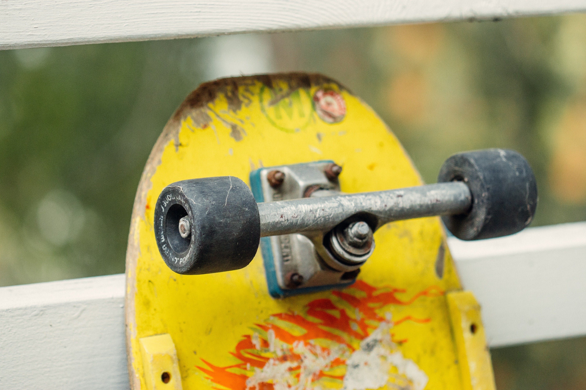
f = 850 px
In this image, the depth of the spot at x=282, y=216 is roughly 18.4 inches.
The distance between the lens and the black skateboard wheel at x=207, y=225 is 17.1 inches.
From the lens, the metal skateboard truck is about 18.8 inches away.
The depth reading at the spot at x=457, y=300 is 22.4 inches.
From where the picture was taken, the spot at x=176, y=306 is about 19.9 inches away.
